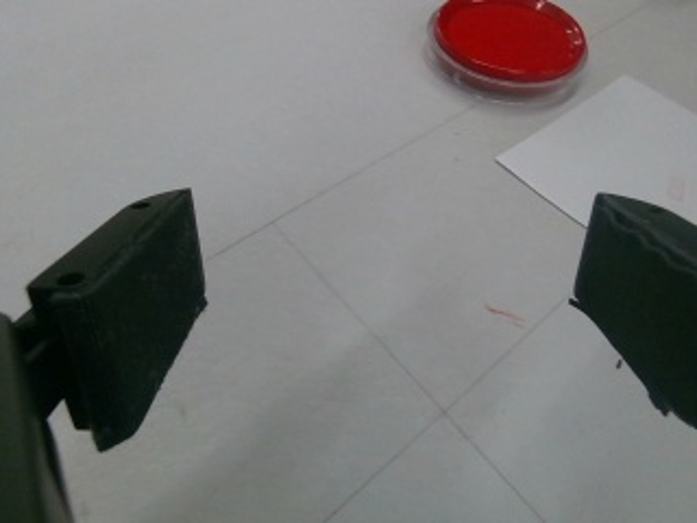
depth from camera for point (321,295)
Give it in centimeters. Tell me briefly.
Point (321,295) lies at roughly 16.4cm from the camera.

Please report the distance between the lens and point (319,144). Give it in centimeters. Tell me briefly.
From where the picture was taken, point (319,144) is about 20.5cm away.

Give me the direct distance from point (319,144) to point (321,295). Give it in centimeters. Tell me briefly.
As the crow flies, point (319,144) to point (321,295) is 7.4cm.

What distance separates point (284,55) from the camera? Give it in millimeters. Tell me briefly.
Seen from the camera, point (284,55) lies at a depth of 239mm.

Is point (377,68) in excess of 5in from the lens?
yep

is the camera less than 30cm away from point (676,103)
yep

